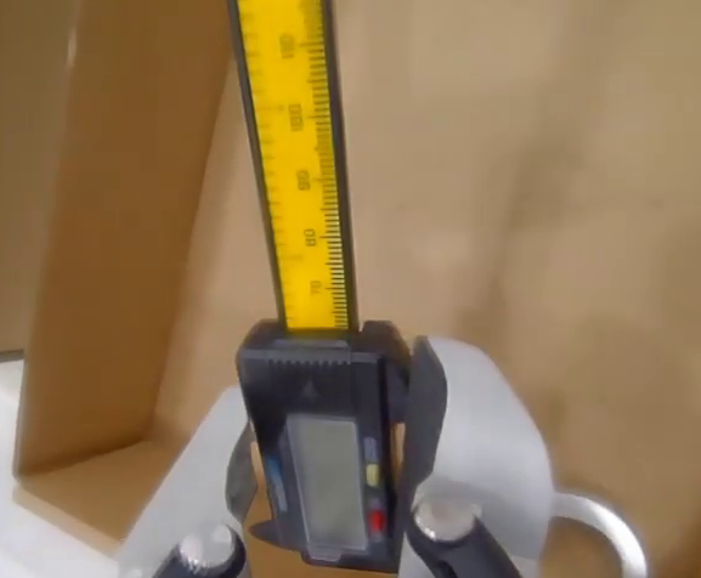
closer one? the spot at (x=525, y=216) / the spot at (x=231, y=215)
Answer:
Looks like the spot at (x=525, y=216).
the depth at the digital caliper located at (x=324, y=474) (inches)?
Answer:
It's about 4.6 inches away.
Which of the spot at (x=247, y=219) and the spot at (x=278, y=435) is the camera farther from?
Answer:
That's the spot at (x=247, y=219).
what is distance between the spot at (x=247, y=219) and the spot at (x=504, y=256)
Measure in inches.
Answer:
Best guess: 3.7 inches.
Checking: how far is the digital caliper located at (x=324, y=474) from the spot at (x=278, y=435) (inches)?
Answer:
0.5 inches or so.
